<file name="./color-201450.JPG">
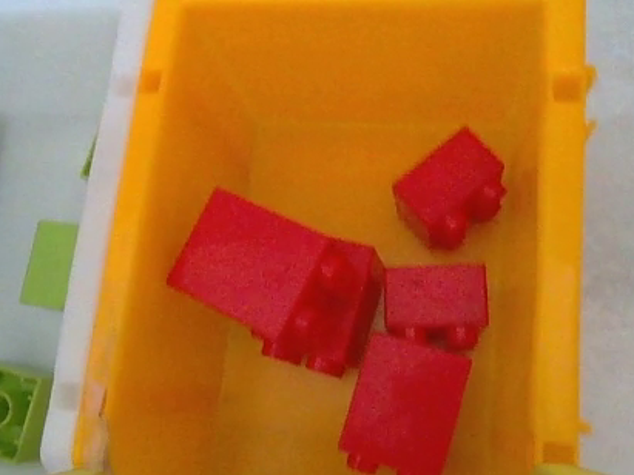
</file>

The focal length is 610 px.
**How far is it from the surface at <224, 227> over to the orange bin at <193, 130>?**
36 mm

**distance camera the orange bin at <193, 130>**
186 mm

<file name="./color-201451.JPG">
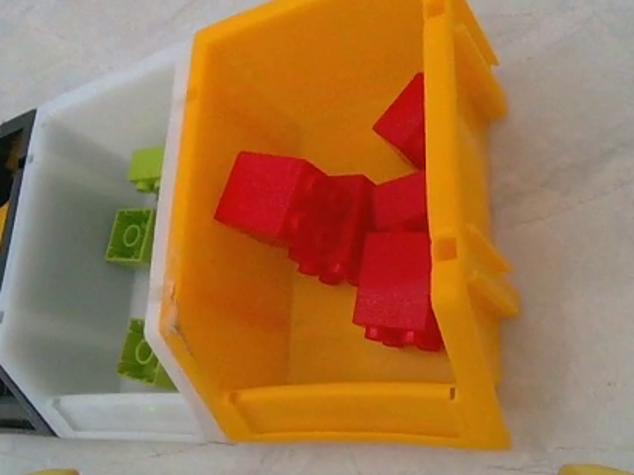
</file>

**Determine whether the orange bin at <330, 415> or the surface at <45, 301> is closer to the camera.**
the orange bin at <330, 415>

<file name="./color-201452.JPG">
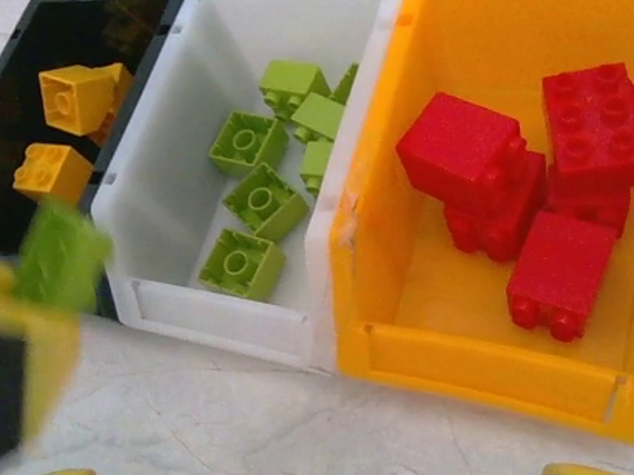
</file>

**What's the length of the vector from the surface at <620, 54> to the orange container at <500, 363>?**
151 mm

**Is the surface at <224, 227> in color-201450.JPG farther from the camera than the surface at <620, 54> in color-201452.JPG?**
no

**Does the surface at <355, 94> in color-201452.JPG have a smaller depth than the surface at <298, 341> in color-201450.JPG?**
no

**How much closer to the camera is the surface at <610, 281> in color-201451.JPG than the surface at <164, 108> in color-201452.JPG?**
75 mm

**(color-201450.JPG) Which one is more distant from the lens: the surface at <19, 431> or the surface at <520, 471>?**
the surface at <19, 431>

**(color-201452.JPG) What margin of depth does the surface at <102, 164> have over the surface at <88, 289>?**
100 mm

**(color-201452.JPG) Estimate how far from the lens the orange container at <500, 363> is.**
221 mm

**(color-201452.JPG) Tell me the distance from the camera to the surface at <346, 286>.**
232 mm

